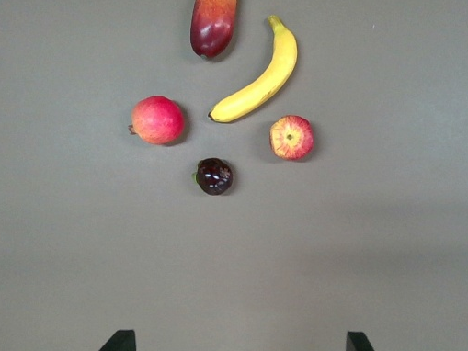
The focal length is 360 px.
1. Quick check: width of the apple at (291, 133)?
6.5 cm
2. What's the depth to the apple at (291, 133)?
54.0 cm
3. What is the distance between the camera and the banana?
55.9 cm
